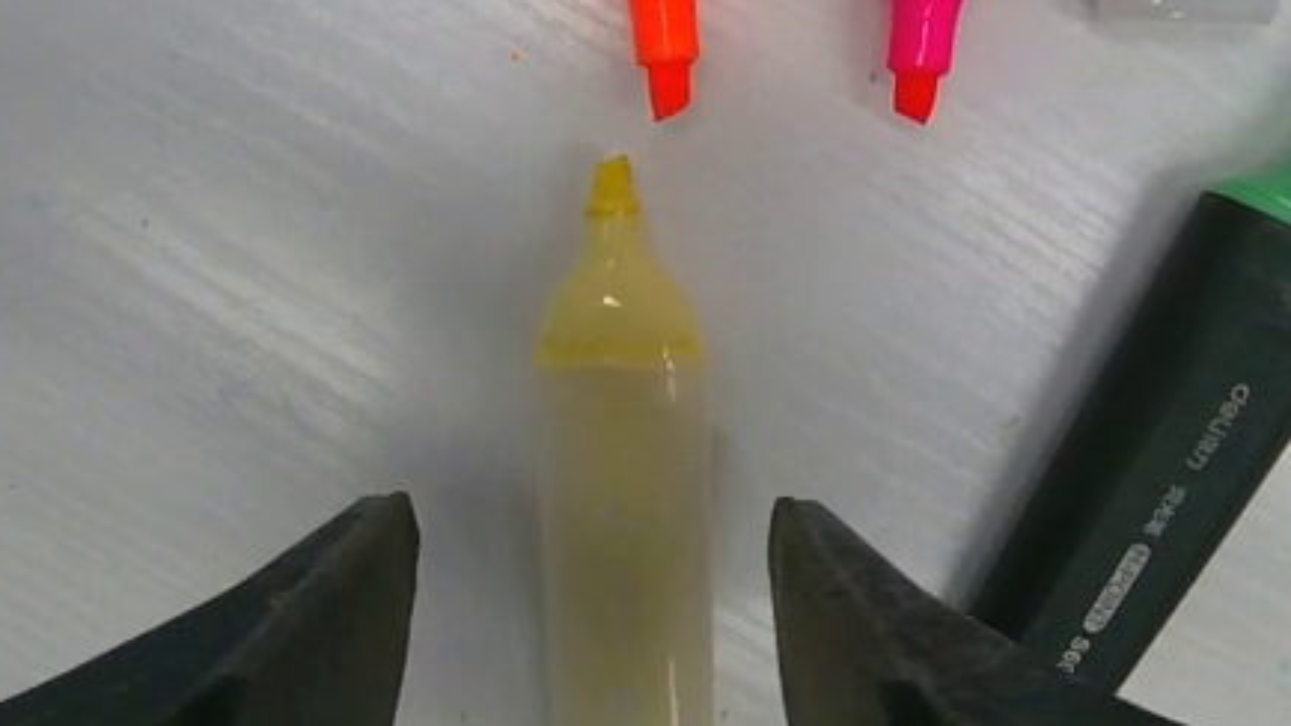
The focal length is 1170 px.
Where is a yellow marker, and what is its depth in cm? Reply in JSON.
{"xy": [617, 346], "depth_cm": 15.2}
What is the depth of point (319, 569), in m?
0.116
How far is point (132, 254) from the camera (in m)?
0.157
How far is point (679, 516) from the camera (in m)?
0.163
